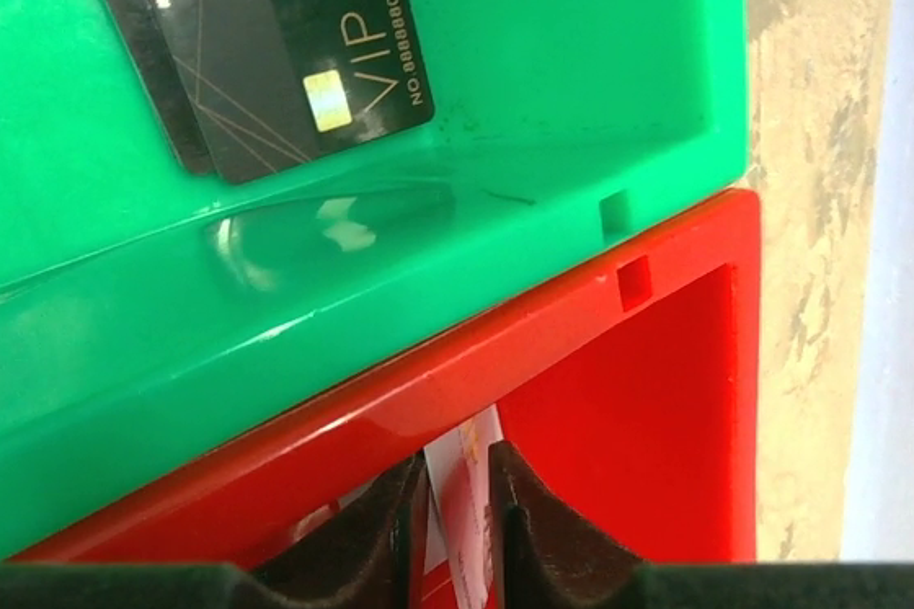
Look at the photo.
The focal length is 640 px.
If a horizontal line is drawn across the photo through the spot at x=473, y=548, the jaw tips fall above it.
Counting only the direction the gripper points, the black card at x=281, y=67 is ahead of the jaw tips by 4.8 centimeters.
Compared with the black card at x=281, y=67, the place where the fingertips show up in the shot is lower.
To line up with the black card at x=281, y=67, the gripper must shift left.
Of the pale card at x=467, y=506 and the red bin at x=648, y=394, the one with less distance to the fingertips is the pale card.
